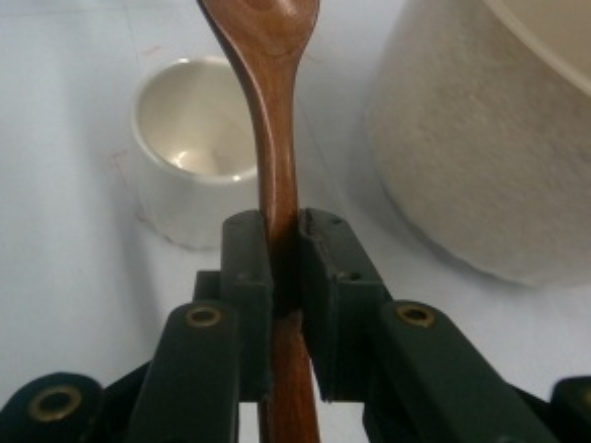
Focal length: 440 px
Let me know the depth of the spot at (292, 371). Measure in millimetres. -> It's 89 millimetres away.
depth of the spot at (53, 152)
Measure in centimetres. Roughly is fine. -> 22 centimetres from the camera.
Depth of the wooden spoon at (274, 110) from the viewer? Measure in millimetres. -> Approximately 98 millimetres.
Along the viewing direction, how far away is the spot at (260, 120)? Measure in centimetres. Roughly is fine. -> Looks like 10 centimetres.
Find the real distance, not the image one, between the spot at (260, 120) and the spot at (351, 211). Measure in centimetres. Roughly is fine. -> Roughly 16 centimetres in a straight line.
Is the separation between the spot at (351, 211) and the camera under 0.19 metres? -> no
